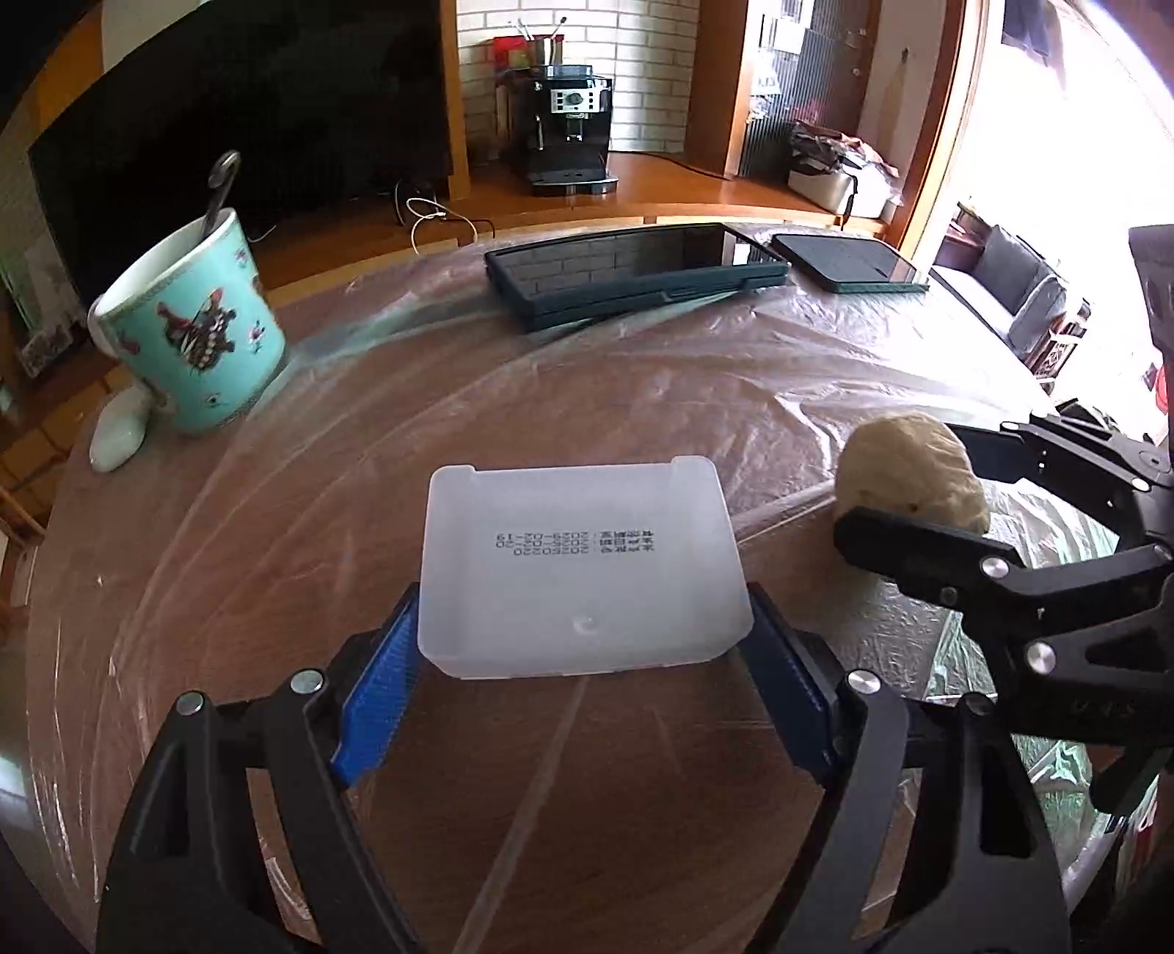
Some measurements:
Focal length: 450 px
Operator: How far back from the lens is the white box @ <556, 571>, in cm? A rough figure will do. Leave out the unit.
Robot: 11
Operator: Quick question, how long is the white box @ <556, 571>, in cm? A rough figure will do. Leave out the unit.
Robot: 8
